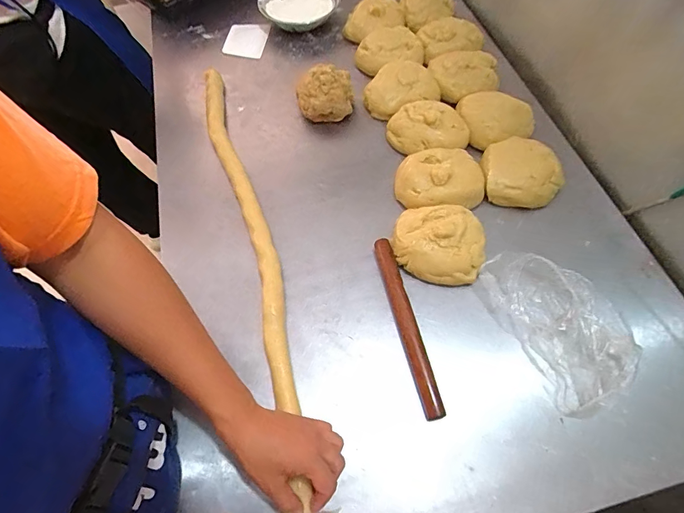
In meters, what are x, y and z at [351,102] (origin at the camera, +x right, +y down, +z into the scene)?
(0.019, -0.309, 0.779)

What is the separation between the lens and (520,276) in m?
0.610

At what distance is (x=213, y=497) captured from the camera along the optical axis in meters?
0.491

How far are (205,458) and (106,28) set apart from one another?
0.924 meters

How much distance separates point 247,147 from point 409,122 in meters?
0.317

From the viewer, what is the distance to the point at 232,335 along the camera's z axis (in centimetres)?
59.0

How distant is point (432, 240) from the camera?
1.980 ft

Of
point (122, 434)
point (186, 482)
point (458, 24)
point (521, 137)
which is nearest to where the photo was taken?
point (122, 434)

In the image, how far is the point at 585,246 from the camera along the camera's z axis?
0.635 m

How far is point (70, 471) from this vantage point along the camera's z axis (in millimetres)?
306

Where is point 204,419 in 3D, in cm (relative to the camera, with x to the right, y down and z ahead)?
(-19.2, 22.8, 54.4)

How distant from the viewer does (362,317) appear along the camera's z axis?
23.51 inches

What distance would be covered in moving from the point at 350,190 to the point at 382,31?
38.3cm

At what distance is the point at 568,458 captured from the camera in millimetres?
499

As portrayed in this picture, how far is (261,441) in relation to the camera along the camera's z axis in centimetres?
42.8

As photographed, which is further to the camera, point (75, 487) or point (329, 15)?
point (329, 15)

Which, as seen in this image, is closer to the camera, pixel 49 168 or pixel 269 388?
pixel 49 168

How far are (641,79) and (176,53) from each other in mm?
1007

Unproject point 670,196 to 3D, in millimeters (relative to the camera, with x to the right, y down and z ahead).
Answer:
(491, -90, 581)

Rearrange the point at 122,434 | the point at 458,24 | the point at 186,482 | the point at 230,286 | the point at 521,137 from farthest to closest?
the point at 458,24, the point at 521,137, the point at 230,286, the point at 186,482, the point at 122,434

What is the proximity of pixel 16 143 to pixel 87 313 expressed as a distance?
167mm

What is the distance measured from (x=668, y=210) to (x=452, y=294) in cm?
35.6

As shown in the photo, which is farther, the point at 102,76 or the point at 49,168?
the point at 102,76
